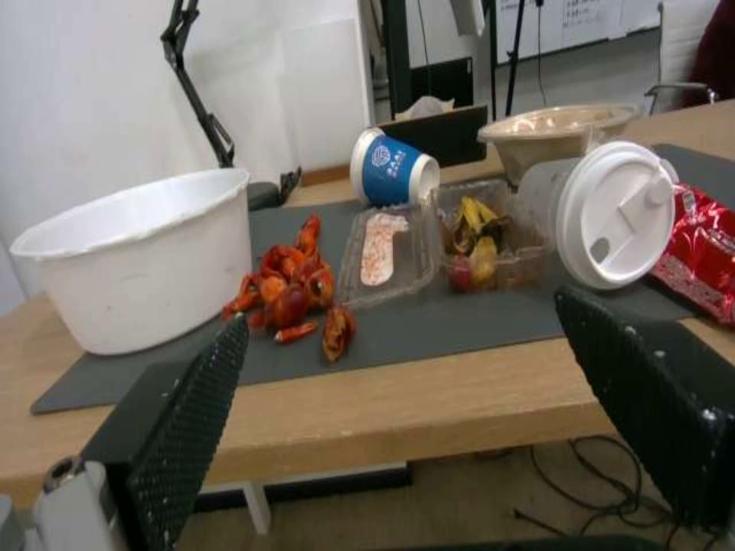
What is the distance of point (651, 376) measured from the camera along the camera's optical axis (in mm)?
79

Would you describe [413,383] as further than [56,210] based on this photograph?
No

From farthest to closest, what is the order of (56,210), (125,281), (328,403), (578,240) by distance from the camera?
(56,210) > (125,281) > (578,240) > (328,403)

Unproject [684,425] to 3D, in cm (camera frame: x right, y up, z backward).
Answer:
(5.9, -2.0, -7.1)

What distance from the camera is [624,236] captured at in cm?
26.7

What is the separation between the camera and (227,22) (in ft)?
2.333

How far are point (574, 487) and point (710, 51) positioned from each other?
60.31 inches

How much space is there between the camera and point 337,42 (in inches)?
27.33

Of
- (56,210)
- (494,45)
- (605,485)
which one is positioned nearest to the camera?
(56,210)

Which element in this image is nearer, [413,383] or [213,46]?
[413,383]

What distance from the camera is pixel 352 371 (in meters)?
0.265

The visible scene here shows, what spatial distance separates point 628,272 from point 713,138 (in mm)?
441

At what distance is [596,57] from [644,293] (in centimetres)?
296.2

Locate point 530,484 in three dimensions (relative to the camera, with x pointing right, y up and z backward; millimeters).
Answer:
(440, -420, -1030)

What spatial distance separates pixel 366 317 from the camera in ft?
1.034

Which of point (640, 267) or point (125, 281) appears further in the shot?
point (125, 281)

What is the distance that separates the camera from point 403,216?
17.39 inches

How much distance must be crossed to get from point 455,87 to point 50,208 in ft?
7.749

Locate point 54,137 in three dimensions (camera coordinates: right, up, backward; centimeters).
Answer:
(-67.5, 23.1, -77.4)

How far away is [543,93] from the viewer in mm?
2692

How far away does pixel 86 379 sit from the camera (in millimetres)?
313

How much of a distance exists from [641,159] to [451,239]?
0.535ft

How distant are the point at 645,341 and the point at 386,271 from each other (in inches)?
11.05
